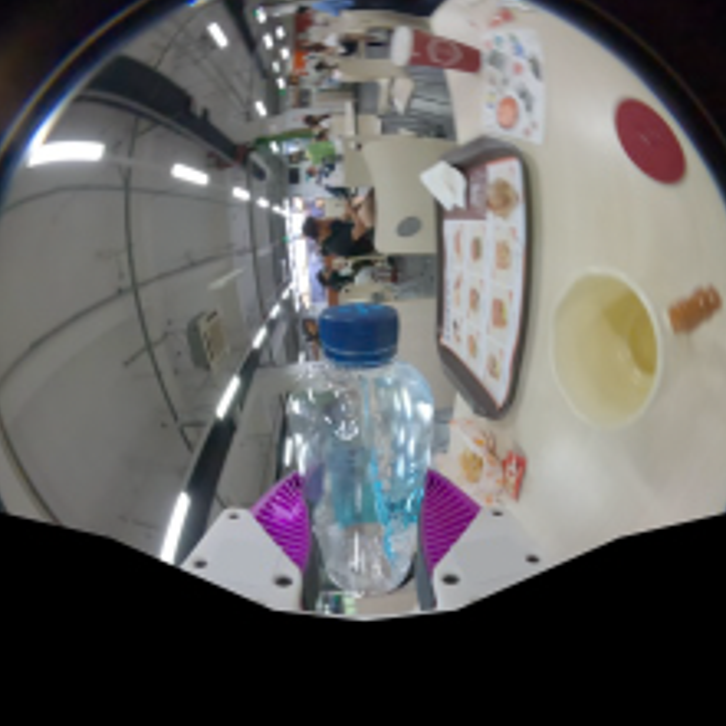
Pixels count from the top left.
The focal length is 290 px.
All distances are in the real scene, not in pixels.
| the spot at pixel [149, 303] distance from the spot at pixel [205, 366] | 4 feet |
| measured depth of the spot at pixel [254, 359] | 19 feet |
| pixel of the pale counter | [573, 225] |
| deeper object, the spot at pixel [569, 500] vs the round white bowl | the spot at pixel [569, 500] |
